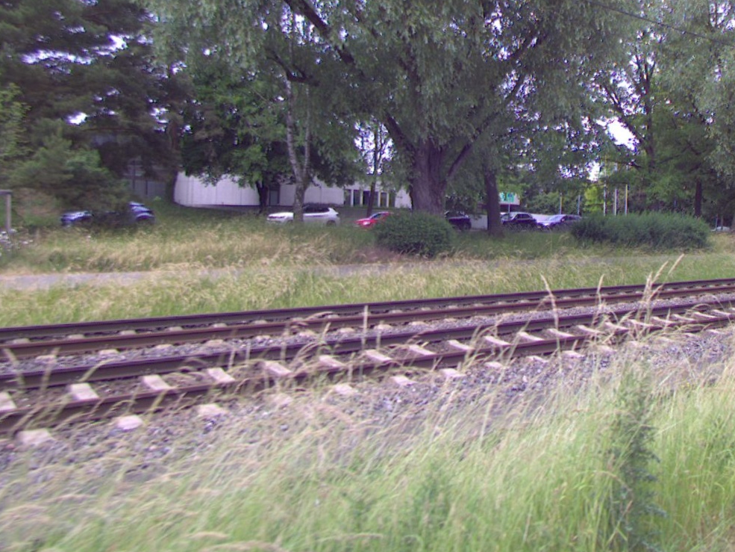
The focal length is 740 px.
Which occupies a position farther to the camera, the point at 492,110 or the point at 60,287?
the point at 492,110

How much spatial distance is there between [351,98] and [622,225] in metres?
14.3

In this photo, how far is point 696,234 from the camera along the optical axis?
3267cm

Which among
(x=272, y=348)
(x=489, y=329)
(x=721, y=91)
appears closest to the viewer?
(x=272, y=348)

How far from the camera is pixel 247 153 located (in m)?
45.4

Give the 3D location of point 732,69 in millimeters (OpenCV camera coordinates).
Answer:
(17722, -9632, 33516)

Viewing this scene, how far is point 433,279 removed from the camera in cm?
1861

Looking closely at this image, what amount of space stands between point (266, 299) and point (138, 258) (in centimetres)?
630

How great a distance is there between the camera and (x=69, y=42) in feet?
86.7

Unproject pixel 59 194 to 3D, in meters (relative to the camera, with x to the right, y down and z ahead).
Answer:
(-9.55, -2.51, 24.82)

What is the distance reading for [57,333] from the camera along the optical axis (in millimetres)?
10777

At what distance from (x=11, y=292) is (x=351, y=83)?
1211 cm

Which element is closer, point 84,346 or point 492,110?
point 84,346

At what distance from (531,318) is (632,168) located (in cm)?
3537

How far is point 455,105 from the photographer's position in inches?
994

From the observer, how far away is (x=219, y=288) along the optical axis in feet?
51.8

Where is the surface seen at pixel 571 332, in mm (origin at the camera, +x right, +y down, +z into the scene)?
(3006, 806, 10676)

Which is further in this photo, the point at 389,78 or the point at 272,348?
the point at 389,78

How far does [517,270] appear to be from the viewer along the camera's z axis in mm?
20255

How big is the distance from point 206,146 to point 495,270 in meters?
30.8

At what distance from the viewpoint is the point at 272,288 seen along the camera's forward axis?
1480 centimetres

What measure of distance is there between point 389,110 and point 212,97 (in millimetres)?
24539

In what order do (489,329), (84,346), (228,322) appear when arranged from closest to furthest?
(84,346)
(489,329)
(228,322)
